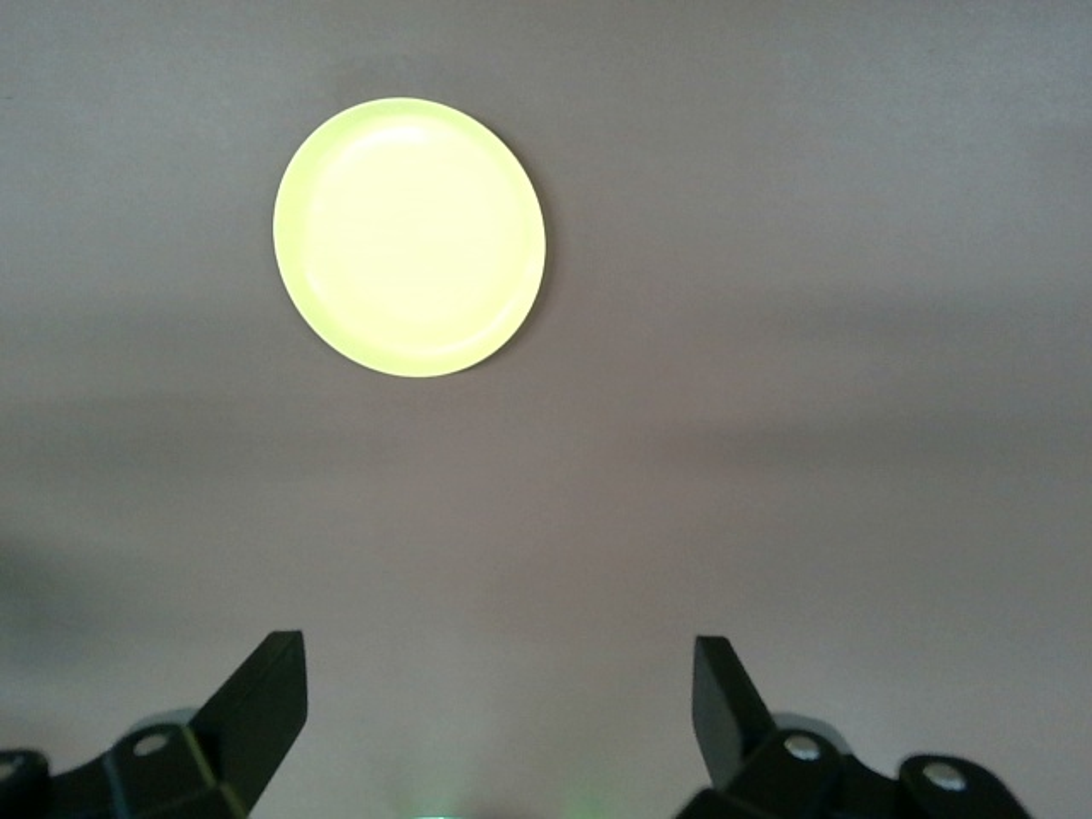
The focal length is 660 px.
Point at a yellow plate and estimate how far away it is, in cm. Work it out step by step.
Position in the image: (412, 234)
Endpoints: (309, 137), (509, 338)
Size in pixels = √((509 - 309)² + (338 - 137)²) = 284 px
Physical size ≈ 18.6 cm
Distance = focal length · physical size / size in pixels = 660 · 18.6 / 284 = 43.2 cm
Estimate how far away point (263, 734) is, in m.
0.13
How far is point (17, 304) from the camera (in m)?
0.49
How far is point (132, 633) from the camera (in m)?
0.58
